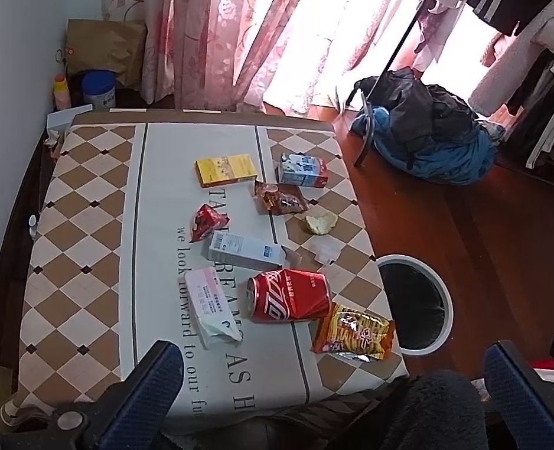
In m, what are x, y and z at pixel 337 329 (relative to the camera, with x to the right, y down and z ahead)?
(0.087, 0.154, 0.514)

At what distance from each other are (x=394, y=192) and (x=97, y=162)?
111.6 centimetres

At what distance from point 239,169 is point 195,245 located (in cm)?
17.2

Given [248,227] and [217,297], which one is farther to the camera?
[248,227]

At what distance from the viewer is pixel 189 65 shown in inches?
42.36

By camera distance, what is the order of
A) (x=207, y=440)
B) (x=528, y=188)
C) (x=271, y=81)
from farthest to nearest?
(x=528, y=188), (x=271, y=81), (x=207, y=440)

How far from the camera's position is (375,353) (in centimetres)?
50.6

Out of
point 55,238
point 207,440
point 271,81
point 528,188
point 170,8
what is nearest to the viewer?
point 55,238

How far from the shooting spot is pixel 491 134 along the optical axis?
4.351 ft

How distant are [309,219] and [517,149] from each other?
1.198 metres

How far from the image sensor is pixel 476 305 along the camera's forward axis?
1154 millimetres

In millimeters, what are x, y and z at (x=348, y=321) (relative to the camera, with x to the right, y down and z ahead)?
(106, 145, 524)

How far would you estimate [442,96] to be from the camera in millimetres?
1325

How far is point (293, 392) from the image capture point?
1.509 feet

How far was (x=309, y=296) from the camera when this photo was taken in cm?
49.2

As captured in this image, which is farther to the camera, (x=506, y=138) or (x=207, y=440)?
(x=506, y=138)

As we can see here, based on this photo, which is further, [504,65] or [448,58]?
[448,58]

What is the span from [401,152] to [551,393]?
138.2cm

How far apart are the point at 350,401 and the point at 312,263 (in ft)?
0.758

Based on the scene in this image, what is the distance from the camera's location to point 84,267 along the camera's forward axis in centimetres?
49.5

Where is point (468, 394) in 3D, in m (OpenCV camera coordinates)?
(0.275, 0.254, 0.441)

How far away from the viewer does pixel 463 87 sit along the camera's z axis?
1475mm

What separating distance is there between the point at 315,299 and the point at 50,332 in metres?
0.387
